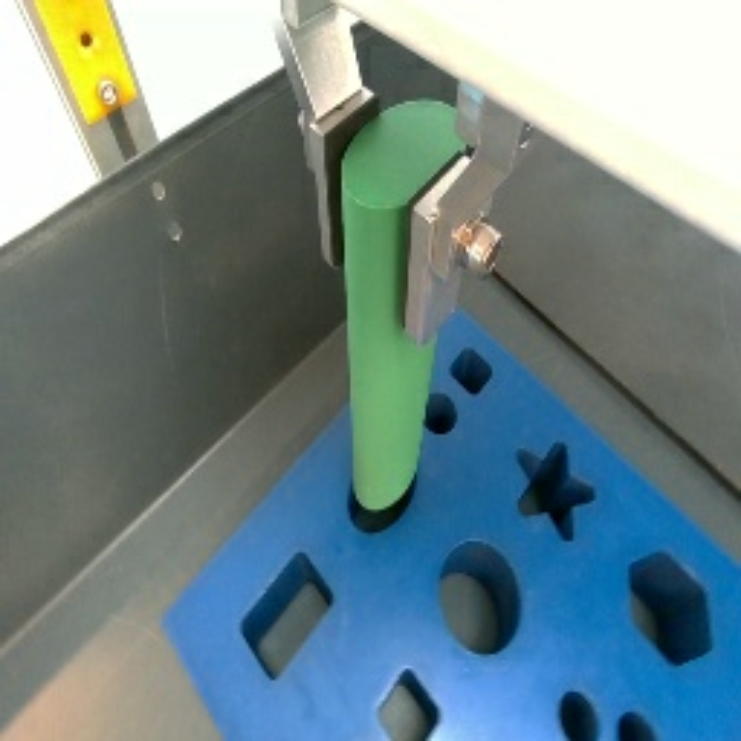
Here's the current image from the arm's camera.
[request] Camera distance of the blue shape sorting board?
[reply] 230 millimeters.
